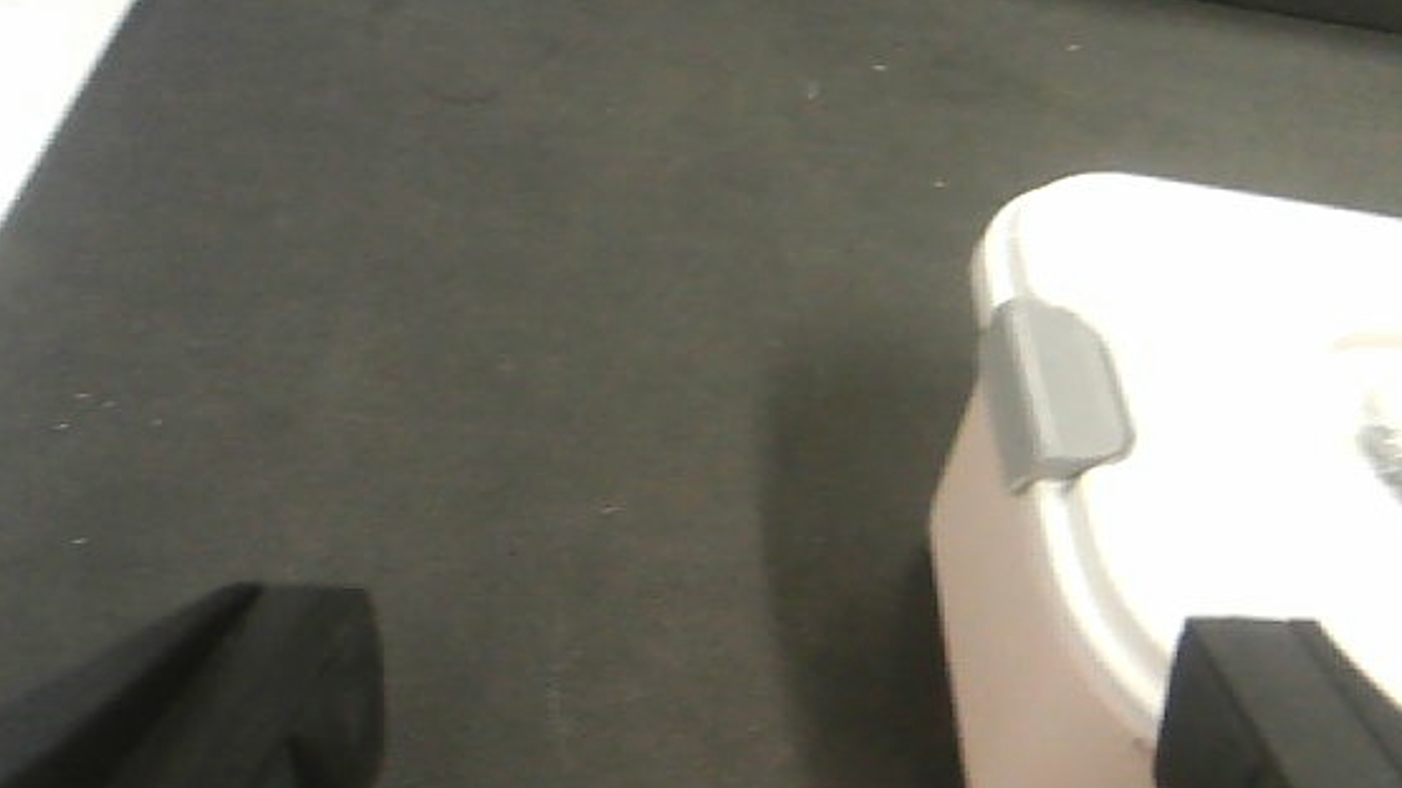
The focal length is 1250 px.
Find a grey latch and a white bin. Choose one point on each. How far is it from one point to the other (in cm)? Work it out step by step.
Grey latch: at (1059, 423), depth ≈ 33.8 cm
White bin: at (1352, 423), depth ≈ 35.6 cm
Gap across the image ≈ 8.7 cm
Depth gap = 35.6 − 33.8 = 1.8 cm
Distance = √(gap across the image² + depth gap²) = √(8.7² + 1.8²) = 8.9 cm
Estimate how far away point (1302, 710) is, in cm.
9.8
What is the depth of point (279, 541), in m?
0.468
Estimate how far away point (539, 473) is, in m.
0.518
